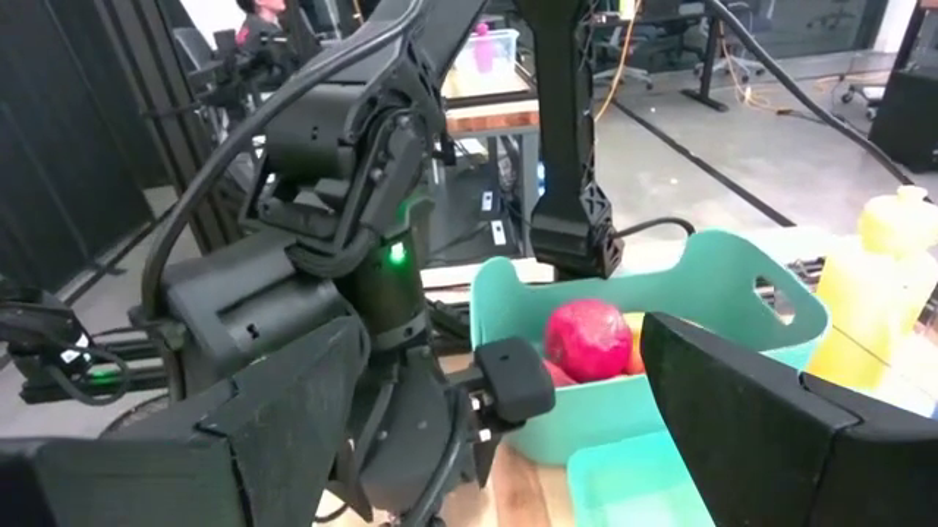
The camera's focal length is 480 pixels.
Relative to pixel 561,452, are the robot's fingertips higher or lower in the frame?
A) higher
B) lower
A)

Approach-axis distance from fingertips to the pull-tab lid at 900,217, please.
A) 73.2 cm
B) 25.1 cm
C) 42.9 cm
B)

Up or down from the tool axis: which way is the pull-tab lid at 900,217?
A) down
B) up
A)

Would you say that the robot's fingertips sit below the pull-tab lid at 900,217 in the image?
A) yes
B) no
A)

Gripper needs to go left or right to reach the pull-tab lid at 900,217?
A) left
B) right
B)

